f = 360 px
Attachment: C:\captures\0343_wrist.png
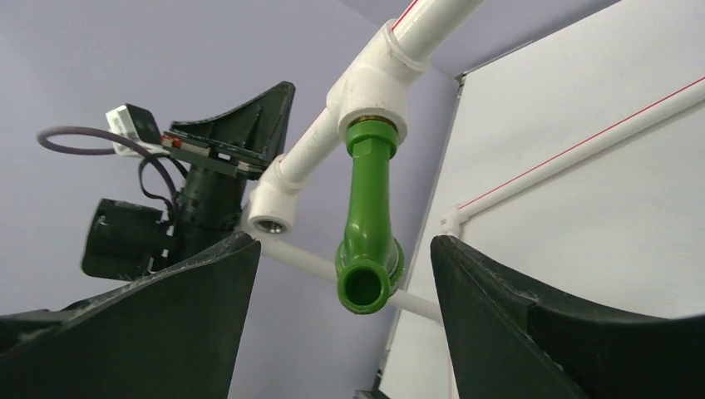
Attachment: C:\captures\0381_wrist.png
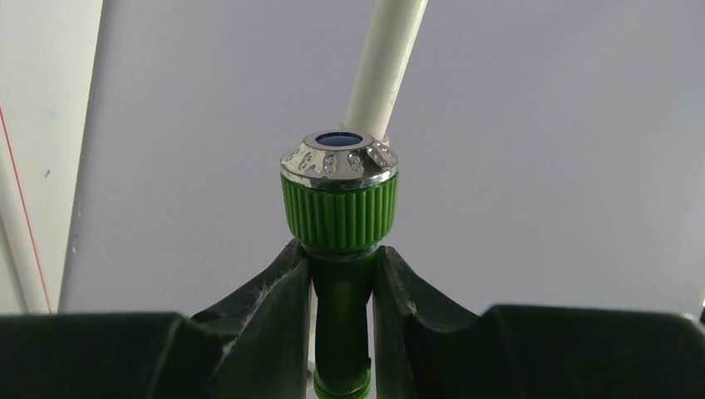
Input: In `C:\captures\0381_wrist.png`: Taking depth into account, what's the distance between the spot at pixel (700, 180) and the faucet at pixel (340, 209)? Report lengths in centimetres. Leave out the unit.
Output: 91.3
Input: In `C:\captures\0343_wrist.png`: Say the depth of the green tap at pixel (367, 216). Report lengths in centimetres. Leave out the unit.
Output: 15.9
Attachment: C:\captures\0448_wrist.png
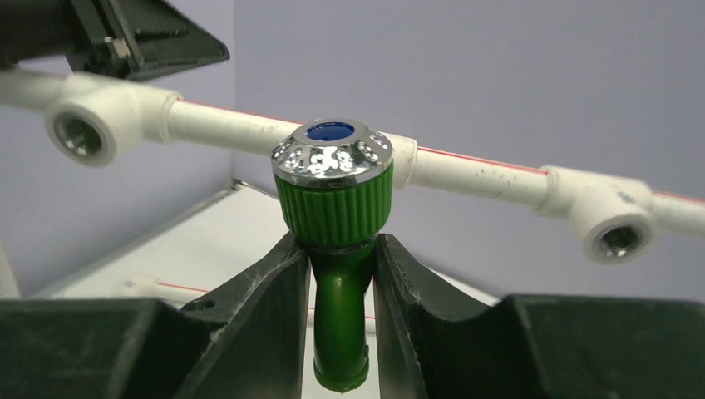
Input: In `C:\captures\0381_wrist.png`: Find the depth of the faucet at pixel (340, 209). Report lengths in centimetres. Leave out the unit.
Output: 10.1
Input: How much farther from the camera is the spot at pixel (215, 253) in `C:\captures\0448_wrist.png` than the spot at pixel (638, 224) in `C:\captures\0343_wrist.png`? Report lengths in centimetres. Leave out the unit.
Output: 24.8
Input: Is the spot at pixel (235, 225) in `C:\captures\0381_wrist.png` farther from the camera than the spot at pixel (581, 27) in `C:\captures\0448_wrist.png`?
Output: Yes.
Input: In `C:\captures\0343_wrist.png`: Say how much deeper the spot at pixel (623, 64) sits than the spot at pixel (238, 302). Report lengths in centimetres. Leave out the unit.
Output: 36.6
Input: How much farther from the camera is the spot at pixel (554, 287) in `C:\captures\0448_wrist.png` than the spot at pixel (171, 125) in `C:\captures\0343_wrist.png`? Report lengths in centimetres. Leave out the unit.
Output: 30.1
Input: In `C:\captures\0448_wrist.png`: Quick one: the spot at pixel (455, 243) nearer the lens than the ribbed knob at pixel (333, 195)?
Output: No.
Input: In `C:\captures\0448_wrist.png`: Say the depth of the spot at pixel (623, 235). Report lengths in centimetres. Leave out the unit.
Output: 20.0
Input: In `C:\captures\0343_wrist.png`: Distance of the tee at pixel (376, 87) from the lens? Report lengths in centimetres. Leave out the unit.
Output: 18.4
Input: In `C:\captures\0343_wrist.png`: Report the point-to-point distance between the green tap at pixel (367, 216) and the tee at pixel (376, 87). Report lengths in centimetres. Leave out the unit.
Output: 6.9
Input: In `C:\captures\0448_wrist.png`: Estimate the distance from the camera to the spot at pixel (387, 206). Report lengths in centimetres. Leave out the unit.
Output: 11.1
